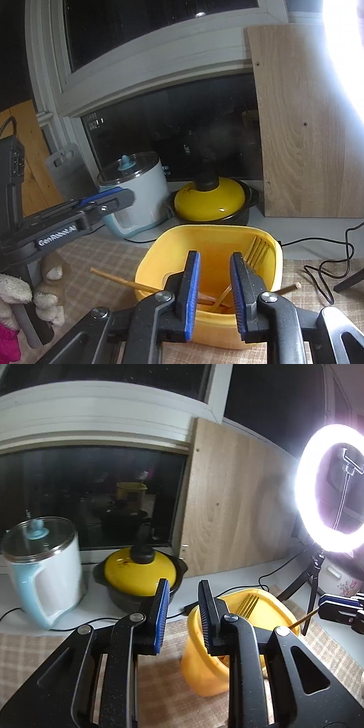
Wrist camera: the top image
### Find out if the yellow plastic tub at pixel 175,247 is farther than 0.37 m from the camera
No.

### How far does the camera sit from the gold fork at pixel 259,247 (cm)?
~21.1 cm.

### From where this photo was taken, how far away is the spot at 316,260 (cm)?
~29.1 cm.

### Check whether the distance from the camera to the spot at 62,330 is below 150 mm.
No.

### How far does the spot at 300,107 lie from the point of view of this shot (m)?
~0.326 m.

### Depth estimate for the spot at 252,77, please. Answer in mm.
~424 mm.

